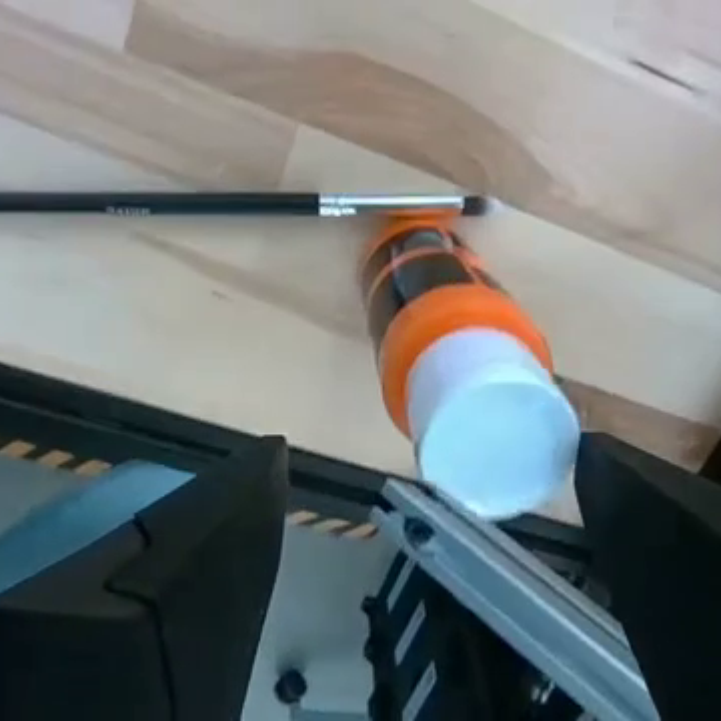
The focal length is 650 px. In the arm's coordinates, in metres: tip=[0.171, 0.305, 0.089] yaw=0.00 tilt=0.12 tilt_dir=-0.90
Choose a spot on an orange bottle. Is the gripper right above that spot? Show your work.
Orange bottle: at (461, 371)
Going straight down, the gripper lands at: (448, 466)
Error right in the picture ≈ 0.002 m
Error up in the picture ≈ 0.015 m
Picture right, in the arm's axes = (cos(yaw), sin(yaw)) = (cos(0.00), sin(0.00)) = (1.000, 0.000)
Picture up, in the arm's axes = (-sin(yaw), cos(yaw)) = (0.000, 1.000)
Move = error right × picture right + error up × picture up = 0.002 × (1.000, 0.000) + 0.015 × (0.000, 1.000) = (0.002, 0.015) m
New position = tip + move = (0.171, 0.305) + (0.002, 0.015) = (0.173, 0.320) m
Length of the move = √(0.002² + 0.015²) = 0.015 m
Lined up (within 0.02 m)? 0.015 < 0.02, so yes
